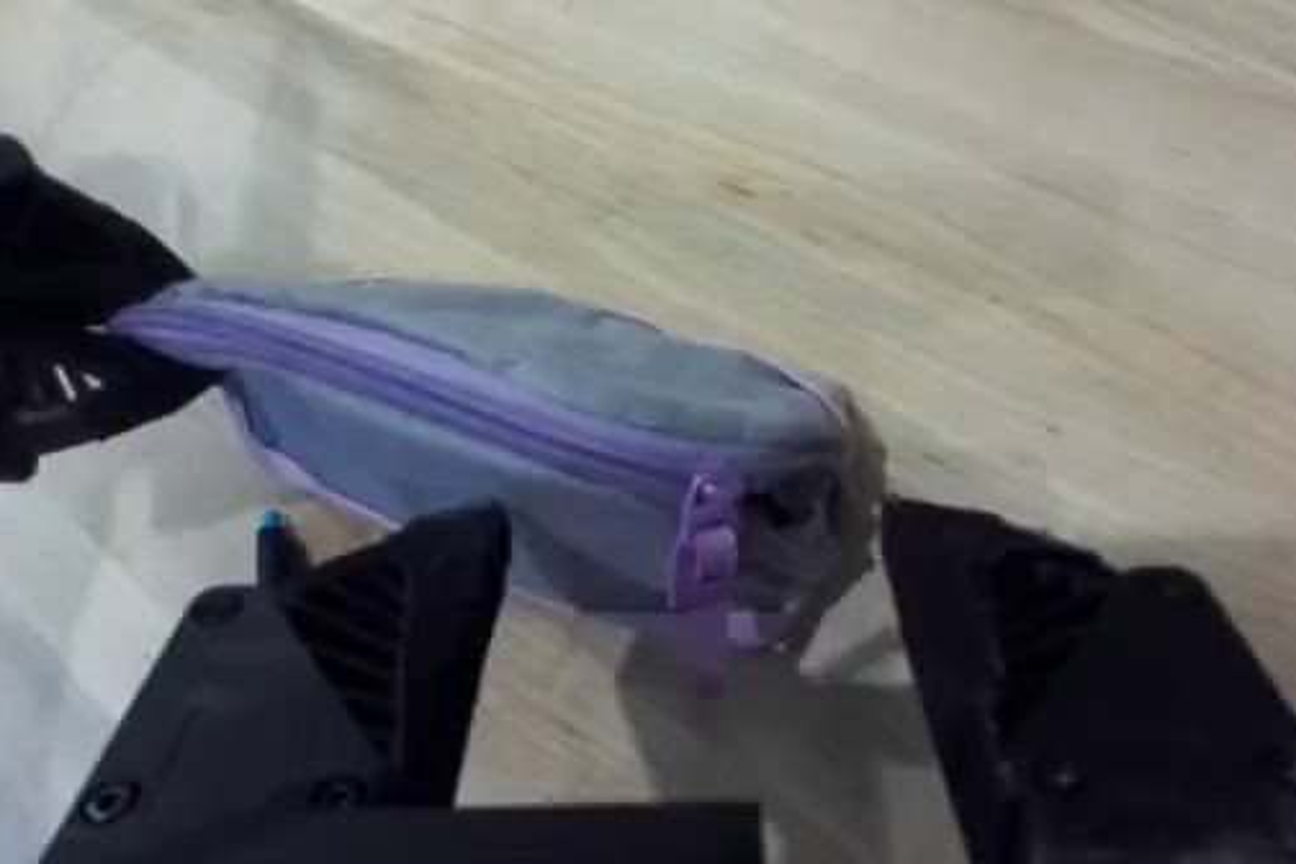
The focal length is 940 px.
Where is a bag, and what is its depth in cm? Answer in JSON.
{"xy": [433, 397], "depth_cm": 20.4}
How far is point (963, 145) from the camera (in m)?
0.272
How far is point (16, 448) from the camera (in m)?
0.247
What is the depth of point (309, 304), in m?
0.220
